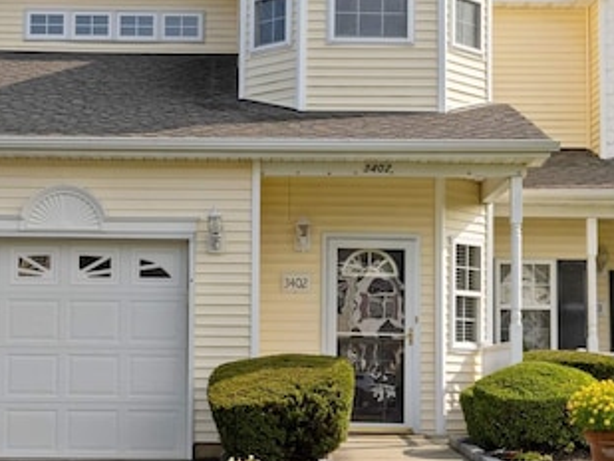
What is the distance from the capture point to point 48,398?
47.0ft

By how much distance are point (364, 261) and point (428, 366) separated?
145 centimetres

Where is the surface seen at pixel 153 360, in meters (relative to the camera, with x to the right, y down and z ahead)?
(-1.64, 1.40, 14.34)

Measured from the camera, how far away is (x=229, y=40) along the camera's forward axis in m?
18.9

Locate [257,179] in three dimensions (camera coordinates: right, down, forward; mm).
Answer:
(-533, -548, 14278)

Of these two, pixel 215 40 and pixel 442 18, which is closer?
pixel 442 18

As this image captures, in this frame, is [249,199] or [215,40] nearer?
[249,199]

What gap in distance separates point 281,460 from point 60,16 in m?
9.15

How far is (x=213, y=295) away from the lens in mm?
14190

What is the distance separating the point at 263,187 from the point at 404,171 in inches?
79.1

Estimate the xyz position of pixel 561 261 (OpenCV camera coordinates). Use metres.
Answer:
(3.56, 0.43, 18.30)

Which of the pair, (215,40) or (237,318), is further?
(215,40)

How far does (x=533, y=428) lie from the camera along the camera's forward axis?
41.2 feet

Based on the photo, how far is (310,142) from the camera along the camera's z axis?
46.1 ft

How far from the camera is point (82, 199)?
14314 mm

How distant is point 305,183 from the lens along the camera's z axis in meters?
15.7

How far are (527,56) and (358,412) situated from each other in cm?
628

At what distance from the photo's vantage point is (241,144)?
1401 cm

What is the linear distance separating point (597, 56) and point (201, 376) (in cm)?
781

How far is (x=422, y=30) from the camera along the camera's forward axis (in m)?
15.4

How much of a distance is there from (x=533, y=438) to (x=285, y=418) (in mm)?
2385
